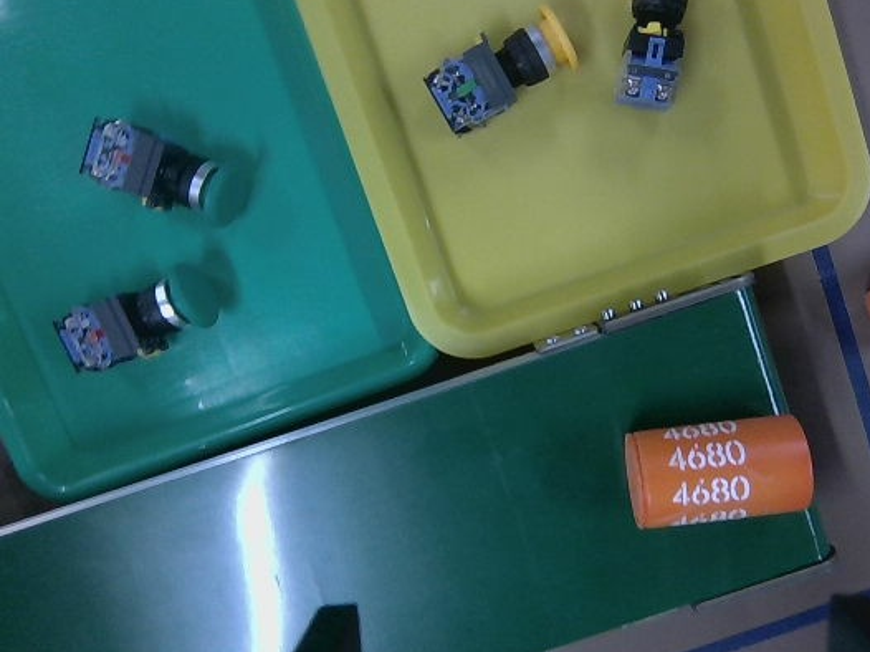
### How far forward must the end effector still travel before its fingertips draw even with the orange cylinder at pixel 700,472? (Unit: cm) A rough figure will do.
20 centimetres

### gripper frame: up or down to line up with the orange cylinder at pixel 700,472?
down

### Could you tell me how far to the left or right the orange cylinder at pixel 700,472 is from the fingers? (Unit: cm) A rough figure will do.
right by 7 centimetres

